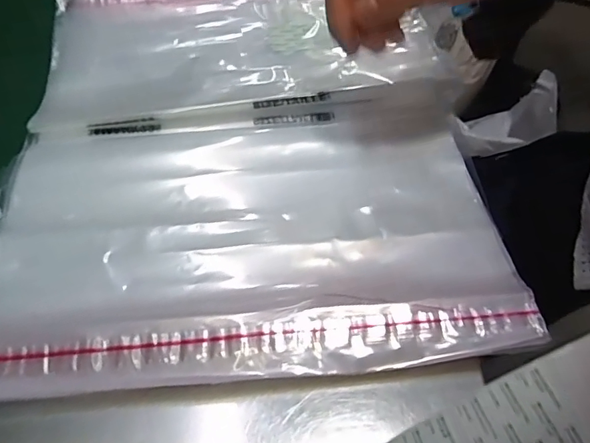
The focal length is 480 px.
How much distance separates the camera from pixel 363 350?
9.21 inches

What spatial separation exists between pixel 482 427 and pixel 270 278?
0.430 ft

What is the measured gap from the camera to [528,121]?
95.6 centimetres

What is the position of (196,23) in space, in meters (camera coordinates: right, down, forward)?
(-0.088, -0.177, 0.431)

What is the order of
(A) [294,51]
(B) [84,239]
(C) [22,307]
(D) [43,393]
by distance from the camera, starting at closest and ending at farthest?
(D) [43,393]
(C) [22,307]
(B) [84,239]
(A) [294,51]

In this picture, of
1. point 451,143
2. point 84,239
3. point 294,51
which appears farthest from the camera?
point 294,51

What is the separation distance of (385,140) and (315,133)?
0.052 m

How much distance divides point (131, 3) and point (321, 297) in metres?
0.356

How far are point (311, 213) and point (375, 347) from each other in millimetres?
98

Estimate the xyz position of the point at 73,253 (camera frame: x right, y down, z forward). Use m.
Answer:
(-0.128, 0.018, 0.281)

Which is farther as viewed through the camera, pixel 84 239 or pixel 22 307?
pixel 84 239

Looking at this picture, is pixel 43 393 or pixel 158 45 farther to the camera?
pixel 158 45

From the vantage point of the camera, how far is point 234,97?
354mm

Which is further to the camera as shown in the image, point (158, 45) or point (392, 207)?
point (158, 45)

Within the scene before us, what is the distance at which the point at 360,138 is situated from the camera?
345 mm

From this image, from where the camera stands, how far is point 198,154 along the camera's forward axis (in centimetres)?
33.6

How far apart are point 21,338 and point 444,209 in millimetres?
246

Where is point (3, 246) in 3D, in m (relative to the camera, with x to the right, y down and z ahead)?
(-0.169, 0.015, 0.284)

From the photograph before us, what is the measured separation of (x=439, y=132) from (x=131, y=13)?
30.0 centimetres

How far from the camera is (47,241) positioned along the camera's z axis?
28.7 centimetres

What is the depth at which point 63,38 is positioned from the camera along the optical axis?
42.3cm

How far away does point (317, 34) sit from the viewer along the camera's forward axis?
41.4 centimetres

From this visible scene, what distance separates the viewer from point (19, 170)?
0.321 m
